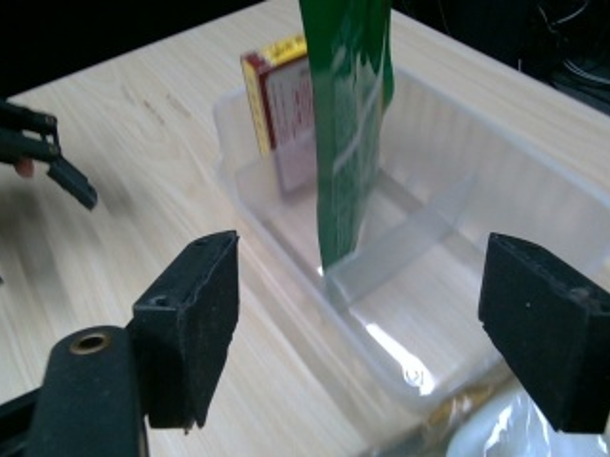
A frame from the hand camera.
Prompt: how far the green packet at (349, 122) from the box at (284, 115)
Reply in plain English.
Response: I get 11 cm.

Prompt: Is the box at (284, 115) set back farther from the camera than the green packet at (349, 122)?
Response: yes

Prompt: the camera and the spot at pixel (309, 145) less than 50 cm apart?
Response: yes

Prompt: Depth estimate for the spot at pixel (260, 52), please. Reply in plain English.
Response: It's 26 cm away.

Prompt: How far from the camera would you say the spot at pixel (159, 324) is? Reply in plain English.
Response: Estimated at 7 cm.

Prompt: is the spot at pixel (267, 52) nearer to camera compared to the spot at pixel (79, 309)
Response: yes

